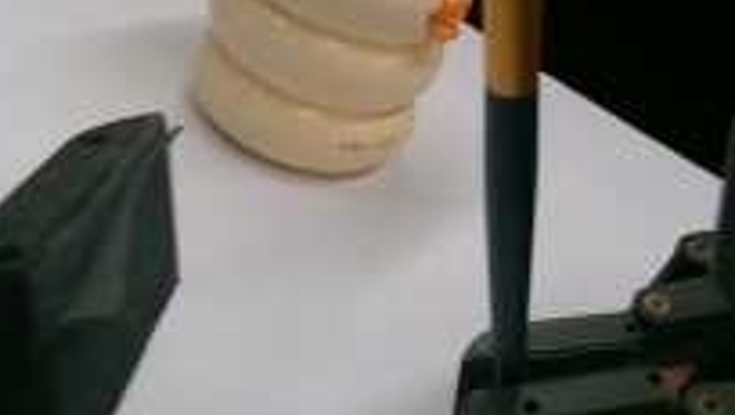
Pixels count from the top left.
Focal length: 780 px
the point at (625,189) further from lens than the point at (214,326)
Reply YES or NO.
YES

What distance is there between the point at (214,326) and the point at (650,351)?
5 inches

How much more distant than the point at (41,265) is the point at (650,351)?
4 inches

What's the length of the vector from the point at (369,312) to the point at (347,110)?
3 inches

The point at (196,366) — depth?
9 inches

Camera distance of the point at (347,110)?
12 inches

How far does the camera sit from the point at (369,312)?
11 inches

